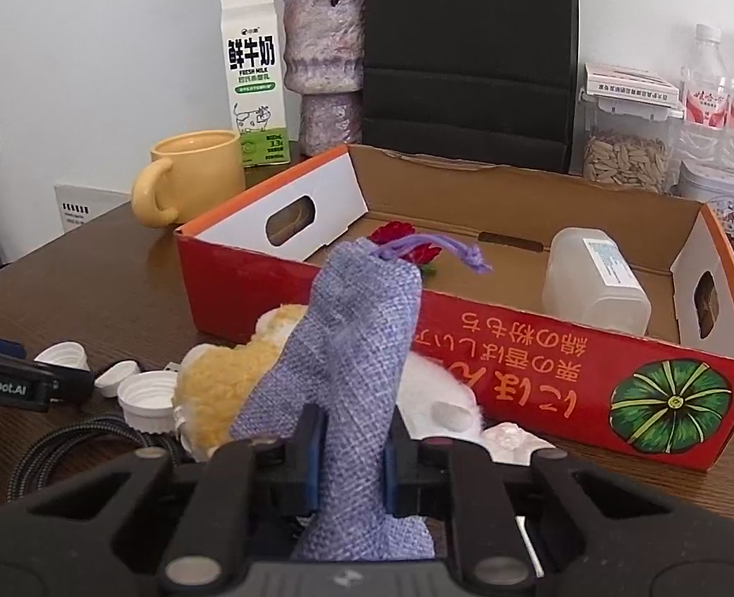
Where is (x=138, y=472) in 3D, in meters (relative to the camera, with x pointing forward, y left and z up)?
(0.078, 0.038, -0.029)

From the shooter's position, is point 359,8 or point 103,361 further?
point 359,8

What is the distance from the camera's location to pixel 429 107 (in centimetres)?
59.0

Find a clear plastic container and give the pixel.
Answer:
(596, 278)

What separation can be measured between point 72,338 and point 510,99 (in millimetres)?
494

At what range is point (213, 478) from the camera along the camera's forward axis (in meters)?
0.079

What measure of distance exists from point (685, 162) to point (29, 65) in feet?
4.657

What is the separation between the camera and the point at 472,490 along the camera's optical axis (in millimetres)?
79

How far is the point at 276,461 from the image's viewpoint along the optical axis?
98 mm

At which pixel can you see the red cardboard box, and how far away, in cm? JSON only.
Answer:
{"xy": [525, 348], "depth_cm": 23.0}

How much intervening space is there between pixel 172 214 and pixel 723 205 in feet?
1.873

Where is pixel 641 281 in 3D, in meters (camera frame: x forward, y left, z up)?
(0.385, -0.224, 0.013)

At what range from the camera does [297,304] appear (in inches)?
9.97

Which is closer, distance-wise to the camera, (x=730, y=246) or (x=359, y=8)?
(x=730, y=246)

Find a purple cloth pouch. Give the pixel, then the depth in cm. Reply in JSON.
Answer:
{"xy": [356, 334], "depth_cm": 13.4}

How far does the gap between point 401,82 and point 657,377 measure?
493 mm

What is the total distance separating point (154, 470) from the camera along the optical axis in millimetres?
79

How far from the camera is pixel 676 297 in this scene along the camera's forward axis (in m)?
0.353

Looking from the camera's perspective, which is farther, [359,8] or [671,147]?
[359,8]

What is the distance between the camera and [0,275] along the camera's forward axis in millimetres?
423
